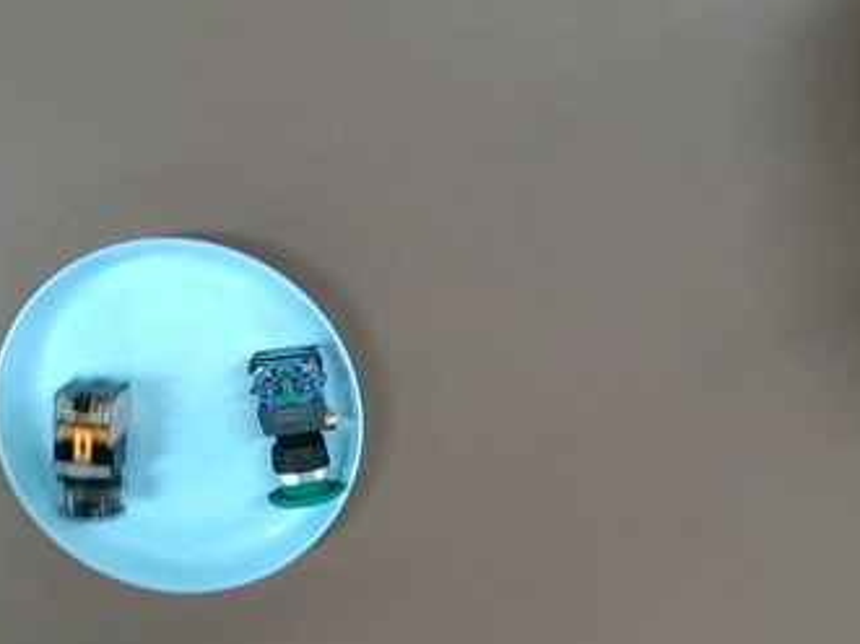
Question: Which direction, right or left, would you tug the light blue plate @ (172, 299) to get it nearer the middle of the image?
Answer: right

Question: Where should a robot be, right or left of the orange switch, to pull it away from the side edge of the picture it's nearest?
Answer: right

